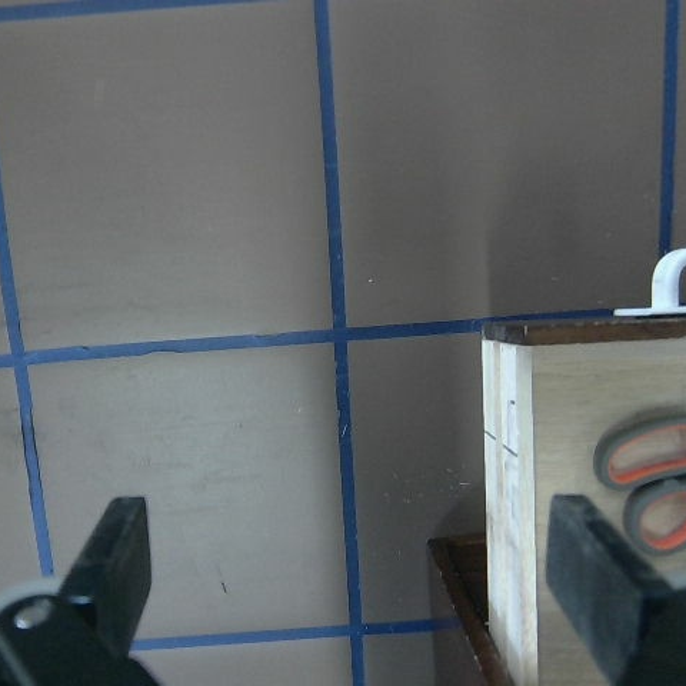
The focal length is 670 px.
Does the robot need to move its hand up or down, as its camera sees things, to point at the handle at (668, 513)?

down

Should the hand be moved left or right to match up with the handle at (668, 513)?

right

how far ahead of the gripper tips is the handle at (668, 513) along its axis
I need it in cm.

22.0 cm

